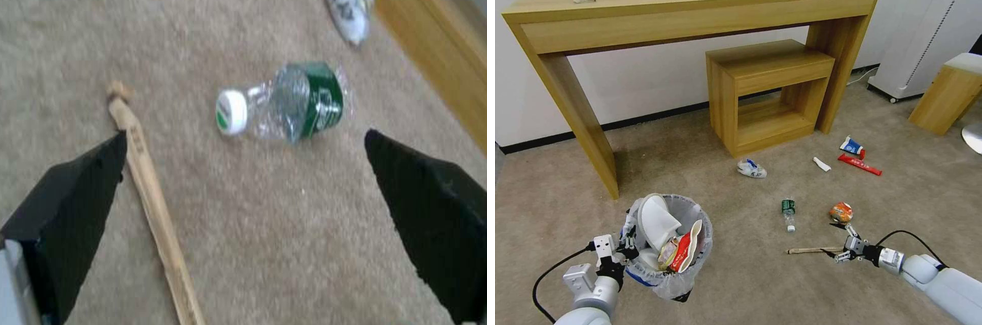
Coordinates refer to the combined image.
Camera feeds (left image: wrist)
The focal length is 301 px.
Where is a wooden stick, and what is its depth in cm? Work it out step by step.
Pixel: (159, 219)
Edges: (145, 214), (166, 207)
Size in the image = √((166 - 145)² + (214 - 207)²) = 22 px
Physical size ≈ 1.8 cm
Depth = focal length × physical size / size in the image = 301 × 1.8 / 22 = 24.6 cm
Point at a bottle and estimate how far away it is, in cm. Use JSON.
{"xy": [285, 103], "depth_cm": 32.6}
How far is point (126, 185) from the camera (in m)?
0.249
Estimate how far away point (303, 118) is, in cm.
34.1
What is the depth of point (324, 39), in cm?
48.0
